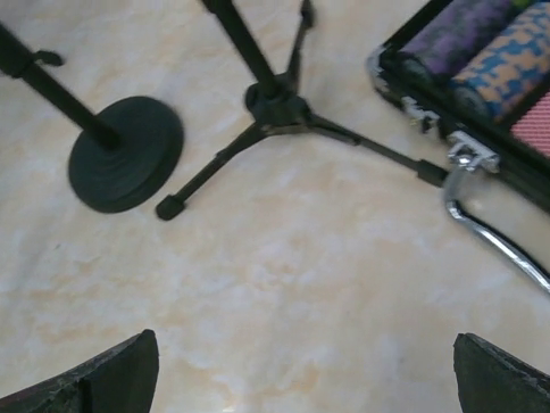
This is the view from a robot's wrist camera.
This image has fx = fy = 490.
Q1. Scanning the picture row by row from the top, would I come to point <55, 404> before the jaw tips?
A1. no

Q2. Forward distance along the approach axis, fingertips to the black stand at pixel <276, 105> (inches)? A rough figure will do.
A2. 9in

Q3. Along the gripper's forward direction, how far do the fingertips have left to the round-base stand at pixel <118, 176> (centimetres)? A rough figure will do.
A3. 23cm

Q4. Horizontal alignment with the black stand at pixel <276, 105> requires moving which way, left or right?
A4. left

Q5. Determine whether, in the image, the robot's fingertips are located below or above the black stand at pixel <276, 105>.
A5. below

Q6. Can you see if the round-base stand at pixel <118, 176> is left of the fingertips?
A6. yes

